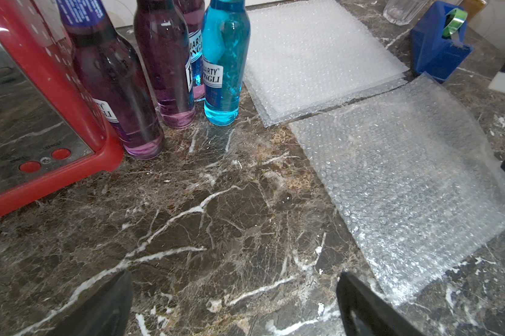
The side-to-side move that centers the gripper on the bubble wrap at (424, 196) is two hundred eighty-two millimetres right.
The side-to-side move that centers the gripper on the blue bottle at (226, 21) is eight millimetres left.
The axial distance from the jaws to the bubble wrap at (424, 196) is one hundred eighty-nine millimetres.
